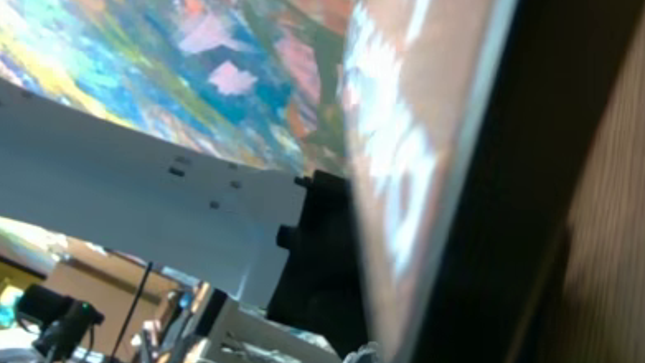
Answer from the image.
> How far into the scene is pixel (12,9), counting from the camera?
(A) 2.49 m
(B) 1.43 m
(C) 4.33 m
(B)
> How far into the scene is pixel (180,119), counting from the camera?
(A) 1.53 m
(B) 2.89 m
(C) 0.81 m
(D) 0.43 m
(A)
> How distant is pixel (197,96) from pixel (47,17)?
(A) 0.14 m
(B) 0.24 m
(C) 0.40 m
(D) 0.08 m
(C)
> Estimate how far pixel (114,226) lies from pixel (249,109) in the physical scene.
(A) 0.54 m
(B) 4.46 m
(C) 1.09 m
(D) 2.21 m
(C)
> depth of pixel (114,226)
(A) 0.13 m
(B) 0.27 m
(C) 0.06 m
(D) 0.57 m
(B)
> Q: distance between pixel (180,119) and pixel (616,324)?
(A) 1.39 m
(B) 2.60 m
(A)
> Looking at this photo, what's the depth of pixel (47,17)?
(A) 5.36 m
(B) 2.73 m
(C) 1.39 m
(D) 10.54 m
(C)
